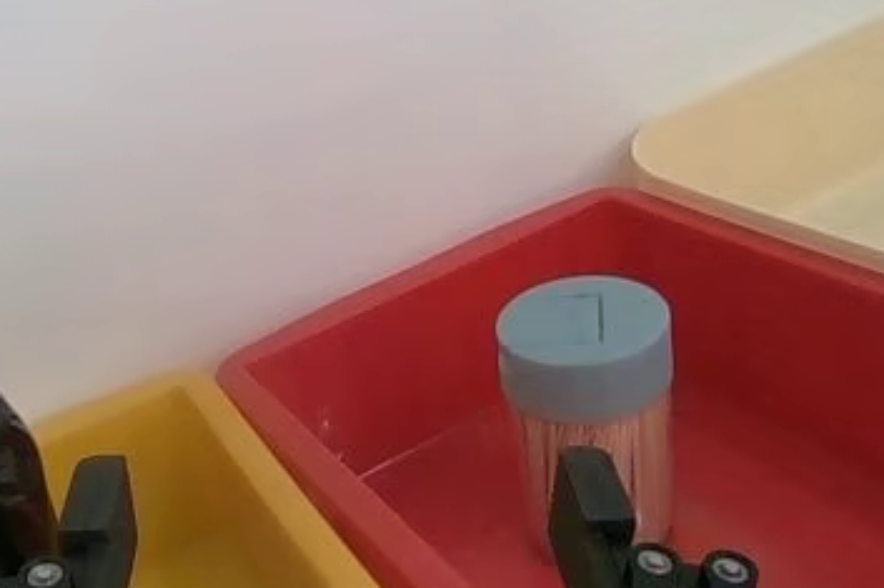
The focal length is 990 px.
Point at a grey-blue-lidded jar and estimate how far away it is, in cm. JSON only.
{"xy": [582, 341], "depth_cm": 28.8}
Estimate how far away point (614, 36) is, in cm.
40.8
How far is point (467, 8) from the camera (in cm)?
36.8
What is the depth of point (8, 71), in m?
0.29
